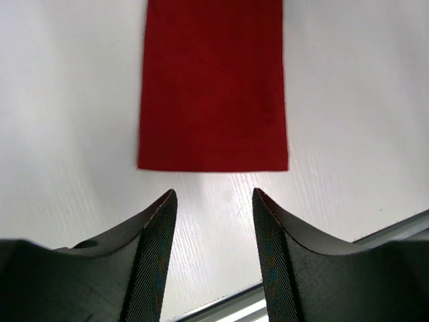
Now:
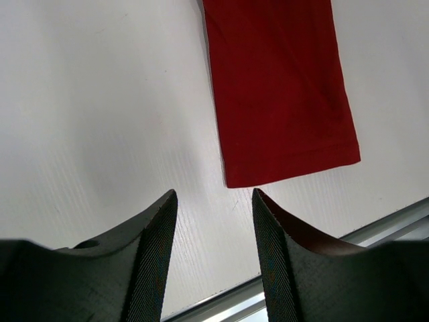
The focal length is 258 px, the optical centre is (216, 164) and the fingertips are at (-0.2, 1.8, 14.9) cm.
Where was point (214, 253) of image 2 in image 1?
[217, 258]
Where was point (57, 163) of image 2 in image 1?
[68, 165]
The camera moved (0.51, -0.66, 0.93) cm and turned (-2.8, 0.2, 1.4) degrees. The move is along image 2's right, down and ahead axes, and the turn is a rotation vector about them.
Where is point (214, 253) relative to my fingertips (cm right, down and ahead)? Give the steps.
Match in image 1: (217, 258)
Lens distortion: small
With the camera's turn undone = (217, 258) rotated by (2.8, -0.2, -1.4) degrees = (218, 244)
Disparity in y = 244 - 253 = -9 px, too small to triangulate
Estimated depth: about 27.1 cm
Right of the camera = (x - centre x) * depth / focal length = (214 - 216) * 27.1 / 258 = -0.2 cm
Down from the camera = (y - centre y) * depth / focal length = (253 - 164) * 27.1 / 258 = 9.3 cm
From the fingertips = (right, down, depth) - fingertips = (-0.2, 9.3, 27.1) - (-0.2, 1.8, 14.9) = (0.0, 7.5, 12.2) cm
Between the fingers? no
